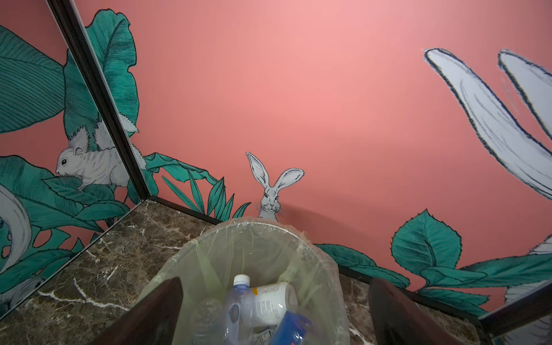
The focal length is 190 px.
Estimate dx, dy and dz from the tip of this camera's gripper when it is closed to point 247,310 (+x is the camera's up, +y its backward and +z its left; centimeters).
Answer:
(-18.6, -27.6, 5.0)

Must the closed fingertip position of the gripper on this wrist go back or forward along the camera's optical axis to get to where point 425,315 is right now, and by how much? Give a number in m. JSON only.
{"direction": "back", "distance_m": 0.029}

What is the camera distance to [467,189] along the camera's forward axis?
39.3cm

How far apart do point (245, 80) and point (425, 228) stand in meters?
0.54

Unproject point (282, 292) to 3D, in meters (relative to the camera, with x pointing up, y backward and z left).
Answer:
(-0.203, -0.367, -0.017)

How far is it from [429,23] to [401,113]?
0.421 feet

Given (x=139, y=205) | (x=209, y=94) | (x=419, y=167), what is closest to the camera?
(x=419, y=167)

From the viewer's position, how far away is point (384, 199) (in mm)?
470

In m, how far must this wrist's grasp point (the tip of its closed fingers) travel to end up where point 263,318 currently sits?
0.34

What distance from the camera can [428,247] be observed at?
0.49 meters

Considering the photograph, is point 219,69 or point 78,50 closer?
point 219,69

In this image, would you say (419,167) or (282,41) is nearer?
(282,41)

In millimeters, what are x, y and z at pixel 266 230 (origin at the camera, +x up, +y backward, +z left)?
(-91, -359, 13)

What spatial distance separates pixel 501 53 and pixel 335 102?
0.778ft

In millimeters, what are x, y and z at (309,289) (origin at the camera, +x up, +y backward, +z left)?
(-180, -335, -62)

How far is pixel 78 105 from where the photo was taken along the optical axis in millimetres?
540

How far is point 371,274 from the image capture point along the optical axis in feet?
2.01

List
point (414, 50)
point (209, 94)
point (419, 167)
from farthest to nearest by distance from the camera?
point (209, 94)
point (419, 167)
point (414, 50)

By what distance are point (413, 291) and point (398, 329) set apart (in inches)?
27.48

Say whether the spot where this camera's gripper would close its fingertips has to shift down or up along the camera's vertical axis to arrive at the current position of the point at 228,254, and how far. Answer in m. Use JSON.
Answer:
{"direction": "down", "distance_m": 0.088}

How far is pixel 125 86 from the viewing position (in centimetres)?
55.2

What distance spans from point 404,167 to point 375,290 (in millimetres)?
413

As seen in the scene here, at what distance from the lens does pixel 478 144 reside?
349 mm

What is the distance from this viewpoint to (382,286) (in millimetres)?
78

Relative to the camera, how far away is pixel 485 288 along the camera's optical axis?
495 millimetres

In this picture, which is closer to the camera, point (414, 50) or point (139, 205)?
point (414, 50)

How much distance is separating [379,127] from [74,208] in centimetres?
86.6
